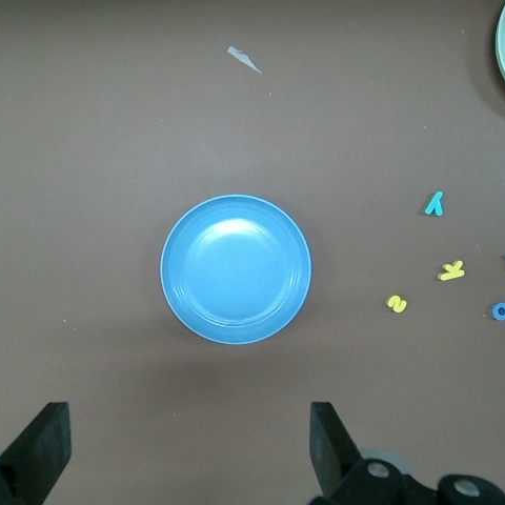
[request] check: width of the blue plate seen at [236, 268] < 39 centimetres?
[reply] Yes.
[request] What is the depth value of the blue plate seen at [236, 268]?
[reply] Depth: 55.1 centimetres.
